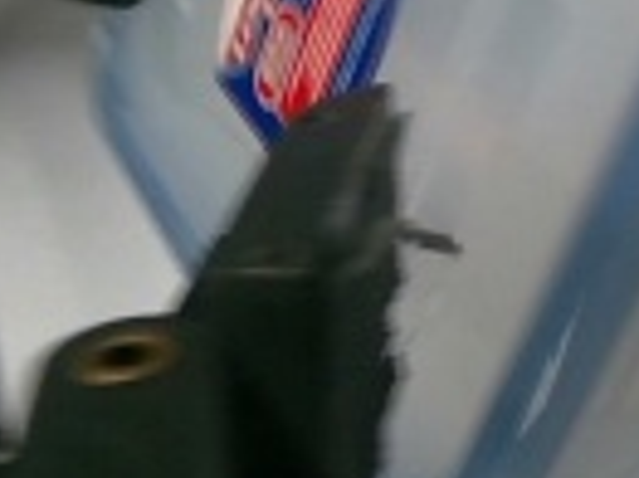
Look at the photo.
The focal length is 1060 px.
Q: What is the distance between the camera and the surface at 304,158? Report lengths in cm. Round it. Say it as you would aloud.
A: nine centimetres
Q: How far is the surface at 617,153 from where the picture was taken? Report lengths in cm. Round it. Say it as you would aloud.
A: nine centimetres
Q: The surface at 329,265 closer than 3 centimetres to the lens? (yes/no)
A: no
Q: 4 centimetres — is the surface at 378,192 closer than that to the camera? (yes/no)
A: no
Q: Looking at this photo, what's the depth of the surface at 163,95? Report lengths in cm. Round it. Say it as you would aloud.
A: eighteen centimetres
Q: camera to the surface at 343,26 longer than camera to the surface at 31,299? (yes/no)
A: no
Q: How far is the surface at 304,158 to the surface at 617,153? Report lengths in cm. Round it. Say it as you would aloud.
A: three centimetres
